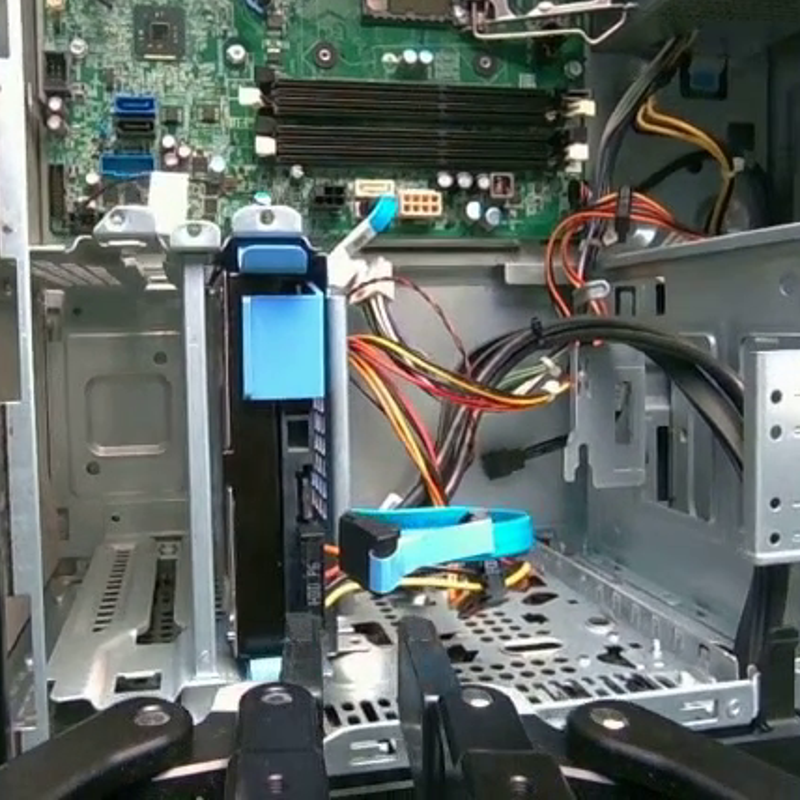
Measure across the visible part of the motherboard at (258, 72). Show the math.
Physical size ~ 24.2 cm
Edge pixels: (42, 72), (584, 72)
Apparent size = 584 - 42 = 542 px
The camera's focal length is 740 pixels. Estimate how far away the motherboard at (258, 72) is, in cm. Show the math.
Distance from the camera = focal length * physical size / apparent size = 740 * 24.2 / 542 = 33.0 cm
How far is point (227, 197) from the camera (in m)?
0.321
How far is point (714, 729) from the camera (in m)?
0.201
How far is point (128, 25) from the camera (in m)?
0.311
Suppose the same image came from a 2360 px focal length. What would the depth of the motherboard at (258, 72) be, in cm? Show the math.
Distance from the camera = focal length * physical size / apparent size = 2360 * 24.2 / 542 = 105.4 cm
